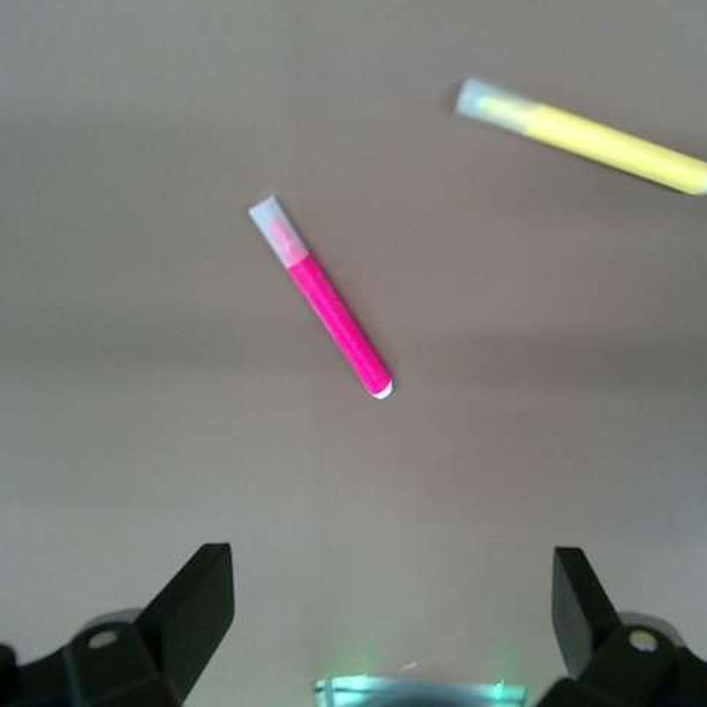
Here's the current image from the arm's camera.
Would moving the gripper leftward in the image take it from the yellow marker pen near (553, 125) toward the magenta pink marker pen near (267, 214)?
yes

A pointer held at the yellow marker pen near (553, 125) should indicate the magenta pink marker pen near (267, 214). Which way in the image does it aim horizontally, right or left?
left

